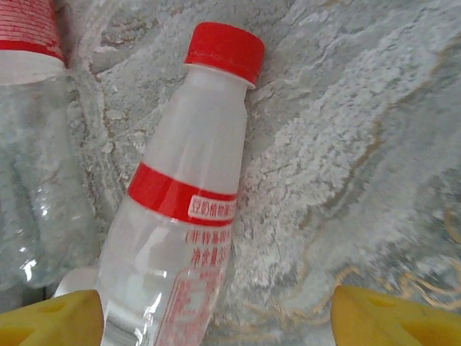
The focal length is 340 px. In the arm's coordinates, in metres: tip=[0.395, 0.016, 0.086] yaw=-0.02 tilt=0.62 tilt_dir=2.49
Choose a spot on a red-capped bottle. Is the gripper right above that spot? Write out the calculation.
Red-capped bottle: at (186, 220)
Spot straight below the gripper: (293, 242)
Offset right in the image ≈ -0.026 m
Offset up in the image ≈ 0.017 m
Image right, in the arm's axes = (cos(yaw), sin(yaw)) = (cos(-0.02), sin(-0.02)) = (1.000, -0.020)
Image up, in the arm's axes = (-sin(yaw), cos(yaw)) = (0.020, 1.000)
Move = offset right × image right + offset up × image up = -0.026 × (1.000, -0.020) + 0.017 × (0.020, 1.000) = (-0.026, 0.018) m
New position = tip + move = (0.395, 0.016) + (-0.026, 0.018) = (0.369, 0.034) m
Distance to move = √((-0.026)² + 0.018²) = 0.032 m
Lined up (within 0.02 m)? 0.032 ≥ 0.02, so no
